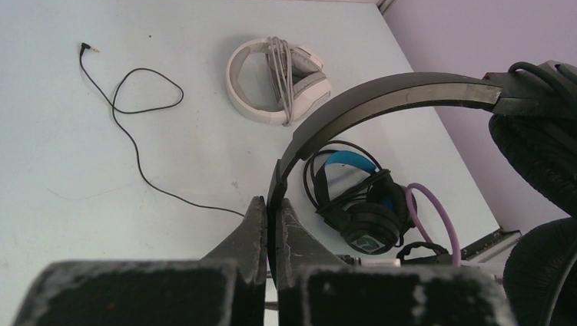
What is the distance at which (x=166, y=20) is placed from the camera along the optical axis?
0.652m

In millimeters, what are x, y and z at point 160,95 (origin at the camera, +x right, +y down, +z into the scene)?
(-230, -121, 583)

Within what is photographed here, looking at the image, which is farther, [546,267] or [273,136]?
[273,136]

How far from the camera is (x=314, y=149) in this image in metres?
0.117

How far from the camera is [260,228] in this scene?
0.104 metres

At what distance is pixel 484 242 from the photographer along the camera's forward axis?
769 millimetres

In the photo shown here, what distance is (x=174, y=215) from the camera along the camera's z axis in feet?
1.678

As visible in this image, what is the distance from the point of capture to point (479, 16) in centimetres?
79.4

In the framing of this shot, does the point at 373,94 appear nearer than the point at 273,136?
Yes

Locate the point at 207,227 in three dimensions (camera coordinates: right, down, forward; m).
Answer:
(-0.130, 0.104, 0.526)

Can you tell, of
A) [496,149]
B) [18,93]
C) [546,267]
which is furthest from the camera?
[496,149]

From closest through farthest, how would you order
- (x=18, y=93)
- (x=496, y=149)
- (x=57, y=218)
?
(x=57, y=218) < (x=18, y=93) < (x=496, y=149)

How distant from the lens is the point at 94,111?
52.4 cm

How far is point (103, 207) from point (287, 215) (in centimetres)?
45.2

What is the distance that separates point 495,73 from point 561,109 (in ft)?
0.076

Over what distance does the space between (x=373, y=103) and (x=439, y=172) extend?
0.763 m

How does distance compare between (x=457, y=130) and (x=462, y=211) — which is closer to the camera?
(x=462, y=211)

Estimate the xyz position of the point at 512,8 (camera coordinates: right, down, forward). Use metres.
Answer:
(0.489, -0.338, 0.734)

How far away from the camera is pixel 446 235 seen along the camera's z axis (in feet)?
2.388

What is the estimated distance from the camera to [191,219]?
52.0cm

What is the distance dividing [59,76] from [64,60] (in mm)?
34

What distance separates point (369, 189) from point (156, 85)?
44.3cm

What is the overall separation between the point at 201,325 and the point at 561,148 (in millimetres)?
127
